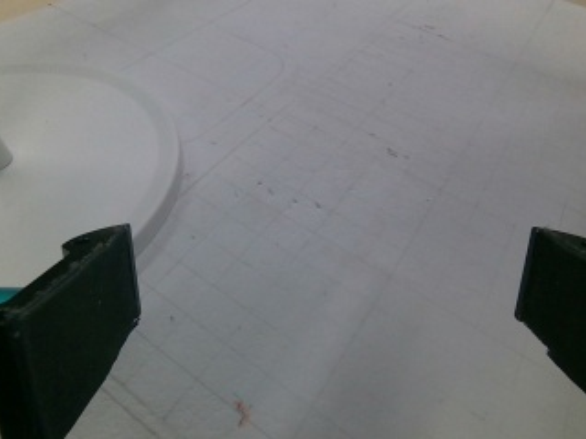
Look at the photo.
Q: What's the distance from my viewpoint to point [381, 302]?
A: around 202 millimeters
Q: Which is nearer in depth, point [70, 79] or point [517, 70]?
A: point [70, 79]
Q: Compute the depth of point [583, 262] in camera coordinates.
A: around 76 millimeters
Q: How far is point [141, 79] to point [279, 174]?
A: around 142 millimeters
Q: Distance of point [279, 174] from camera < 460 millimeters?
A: yes
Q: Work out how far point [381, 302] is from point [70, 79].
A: around 259 millimeters
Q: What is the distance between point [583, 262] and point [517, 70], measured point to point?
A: around 351 millimeters
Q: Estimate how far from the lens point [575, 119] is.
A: around 319 millimeters
